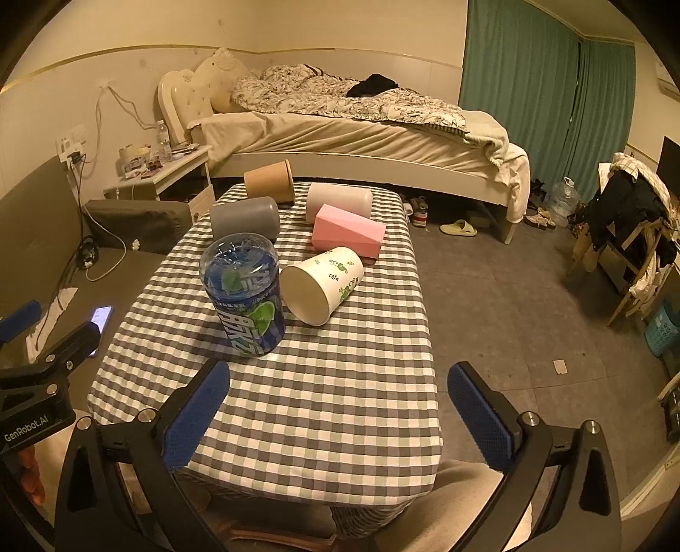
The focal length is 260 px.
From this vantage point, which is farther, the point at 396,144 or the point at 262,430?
the point at 396,144

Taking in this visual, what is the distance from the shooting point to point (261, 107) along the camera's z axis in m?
1.221

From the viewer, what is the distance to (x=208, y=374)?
0.085 metres

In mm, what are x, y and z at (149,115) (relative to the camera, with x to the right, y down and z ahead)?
(-1063, -951, 936)

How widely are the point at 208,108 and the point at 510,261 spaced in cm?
212.9

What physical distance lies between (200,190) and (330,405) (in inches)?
56.61

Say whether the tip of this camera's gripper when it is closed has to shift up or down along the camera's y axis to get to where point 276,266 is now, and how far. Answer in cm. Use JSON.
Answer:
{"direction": "up", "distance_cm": 5.4}

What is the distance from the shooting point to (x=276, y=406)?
22.0cm

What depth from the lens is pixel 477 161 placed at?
1.131m

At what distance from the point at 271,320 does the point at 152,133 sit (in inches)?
61.47

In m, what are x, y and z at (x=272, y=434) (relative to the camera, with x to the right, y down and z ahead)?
(-0.060, 0.132, 0.200)

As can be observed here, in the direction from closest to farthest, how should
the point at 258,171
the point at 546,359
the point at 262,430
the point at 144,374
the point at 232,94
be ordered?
the point at 262,430 < the point at 144,374 < the point at 258,171 < the point at 546,359 < the point at 232,94

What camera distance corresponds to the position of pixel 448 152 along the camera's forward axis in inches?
44.75

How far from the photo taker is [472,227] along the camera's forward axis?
1444 millimetres

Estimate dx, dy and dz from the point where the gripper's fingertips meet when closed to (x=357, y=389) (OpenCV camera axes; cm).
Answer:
(1.6, 6.3, 10.9)

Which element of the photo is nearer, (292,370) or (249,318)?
(249,318)

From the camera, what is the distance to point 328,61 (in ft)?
6.226

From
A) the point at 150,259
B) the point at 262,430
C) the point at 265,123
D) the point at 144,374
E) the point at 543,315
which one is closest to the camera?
the point at 262,430

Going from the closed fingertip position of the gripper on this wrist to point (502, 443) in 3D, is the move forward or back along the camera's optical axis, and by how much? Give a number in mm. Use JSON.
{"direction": "back", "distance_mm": 72}

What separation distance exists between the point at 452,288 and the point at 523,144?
2.562m

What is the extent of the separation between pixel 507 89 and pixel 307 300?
3.217 m

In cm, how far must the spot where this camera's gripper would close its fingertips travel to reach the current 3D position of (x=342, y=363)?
13.7

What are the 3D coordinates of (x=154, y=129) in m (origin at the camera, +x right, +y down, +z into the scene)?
(-1.065, -0.899, 1.019)

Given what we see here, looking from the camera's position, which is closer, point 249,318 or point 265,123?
point 249,318

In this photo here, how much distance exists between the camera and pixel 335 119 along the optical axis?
1.118 meters

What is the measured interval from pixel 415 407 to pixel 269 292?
0.569ft

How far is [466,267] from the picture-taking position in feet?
4.005
